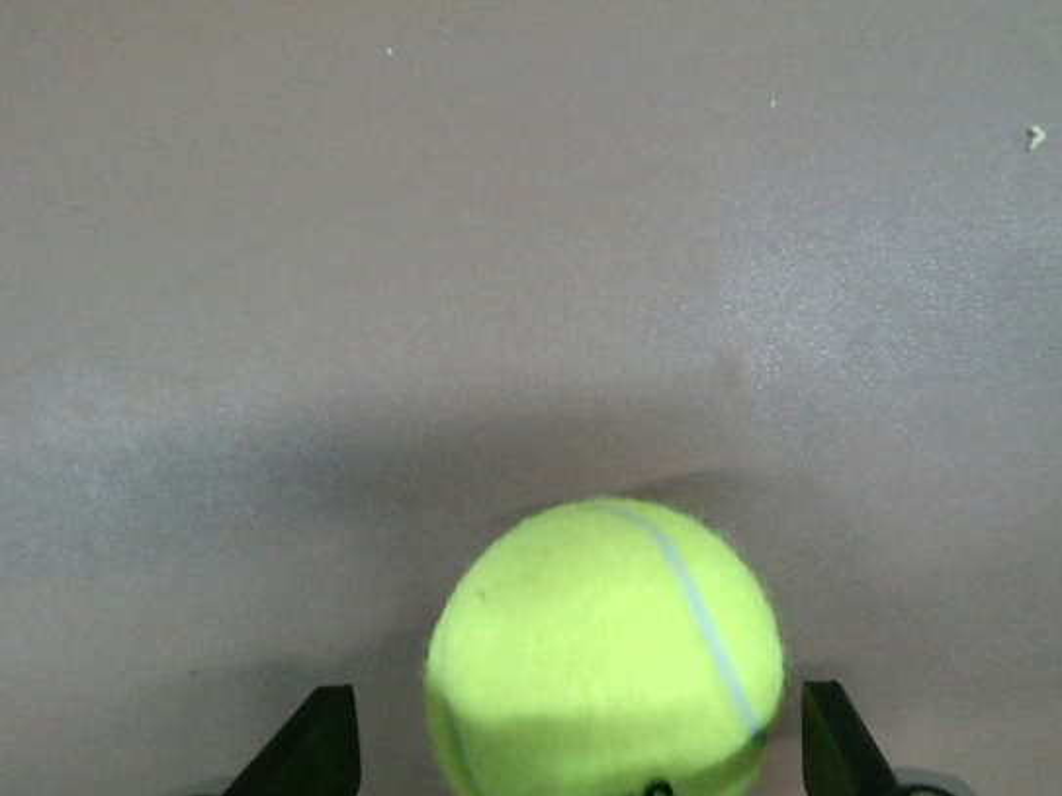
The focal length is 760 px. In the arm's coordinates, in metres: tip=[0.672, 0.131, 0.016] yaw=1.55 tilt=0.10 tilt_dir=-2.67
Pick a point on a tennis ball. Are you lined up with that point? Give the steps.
Tennis ball: pixel (607, 660)
Where the gripper would land: (580, 699)
Error right in the image ≈ 0.009 m
Error up in the image ≈ 0.019 m
Image right, in the arm's axes = (cos(yaw), sin(yaw)) = (cos(1.55), sin(1.55)) = (0.021, 1.000)
Image up, in the arm's axes = (-sin(yaw), cos(yaw)) = (-1.000, 0.021)
Move = error right × image right + error up × image up = 0.009 × (0.021, 1.000) + 0.019 × (-1.000, 0.021) = (-0.019, 0.009) m
Target = tip + move = (0.672, 0.131) + (-0.019, 0.009) = (0.653, 0.140) m
Distance to move = √((-0.019)² + 0.009²) = 0.021 m
Lined up (within 0.02 m)? 0.021 ≥ 0.02, so no
